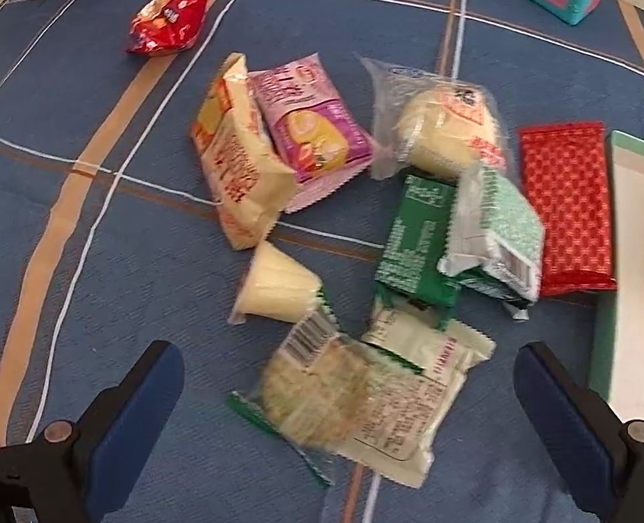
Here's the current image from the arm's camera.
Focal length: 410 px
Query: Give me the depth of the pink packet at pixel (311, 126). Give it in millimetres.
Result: 214
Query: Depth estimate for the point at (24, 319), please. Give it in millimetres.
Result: 217
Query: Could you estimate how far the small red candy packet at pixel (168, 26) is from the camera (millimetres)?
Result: 256
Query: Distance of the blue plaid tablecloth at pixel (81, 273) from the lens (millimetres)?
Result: 227
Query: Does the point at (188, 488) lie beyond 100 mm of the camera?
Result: yes
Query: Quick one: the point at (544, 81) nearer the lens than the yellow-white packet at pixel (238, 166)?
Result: no
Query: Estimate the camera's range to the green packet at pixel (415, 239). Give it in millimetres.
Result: 197
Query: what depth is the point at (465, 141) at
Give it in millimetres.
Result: 199
